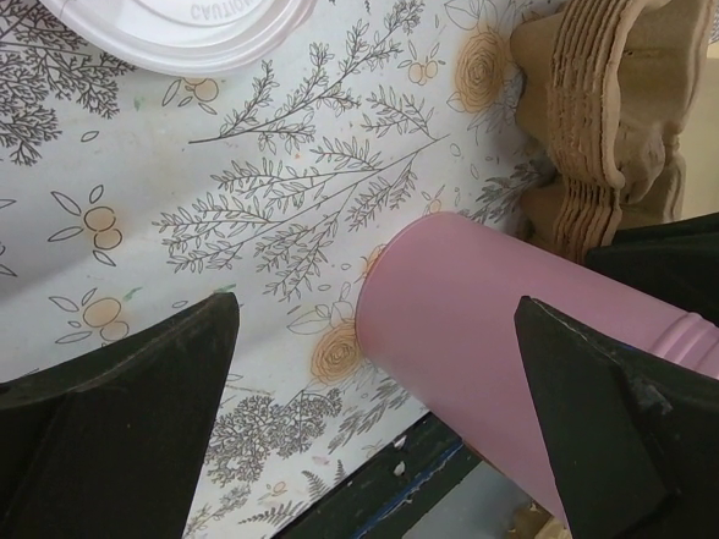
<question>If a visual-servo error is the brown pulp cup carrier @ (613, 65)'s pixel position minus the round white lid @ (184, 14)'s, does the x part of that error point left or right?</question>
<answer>right</answer>
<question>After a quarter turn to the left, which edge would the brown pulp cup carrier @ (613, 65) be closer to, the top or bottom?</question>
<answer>top</answer>
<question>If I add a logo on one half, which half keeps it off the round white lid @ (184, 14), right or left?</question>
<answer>right</answer>
